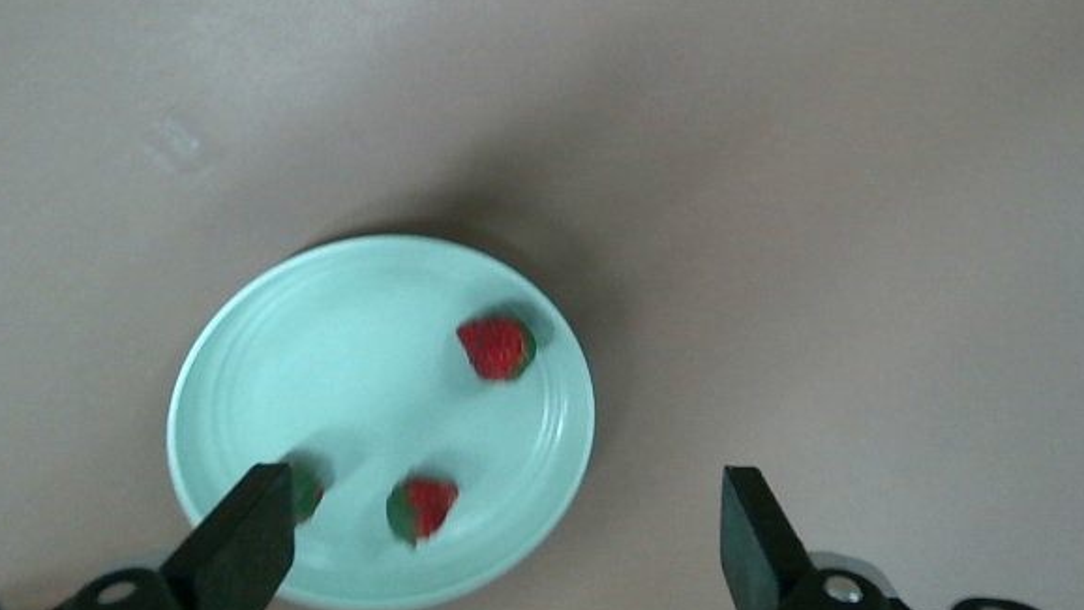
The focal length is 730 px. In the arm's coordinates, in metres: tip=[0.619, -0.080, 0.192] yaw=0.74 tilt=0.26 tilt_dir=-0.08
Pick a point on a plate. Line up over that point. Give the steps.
Plate: pixel (325, 351)
Going straight down, the gripper lands at: (460, 227)
Gap right in the picture ≈ -0.068 m
Gap up in the picture ≈ -0.057 m
Picture right, in the arm's axes = (cos(yaw), sin(yaw)) = (cos(0.74), sin(0.74)) = (0.738, 0.674)
Picture up, in the arm's axes = (-sin(yaw), cos(yaw)) = (-0.674, 0.738)
Move = gap right * picture right + gap up * picture up = -0.068 * (0.738, 0.674) + (-0.057) * (-0.674, 0.738) = (-0.012, -0.088) m
Goal = tip + move = (0.619, -0.080) + (-0.012, -0.088) = (0.607, -0.168) m
Distance to move = sqrt((-0.012)^2 + (-0.088)^2) = 0.089 m
Already lined up (within 0.02 m)? 0.089 >= 0.02, so no
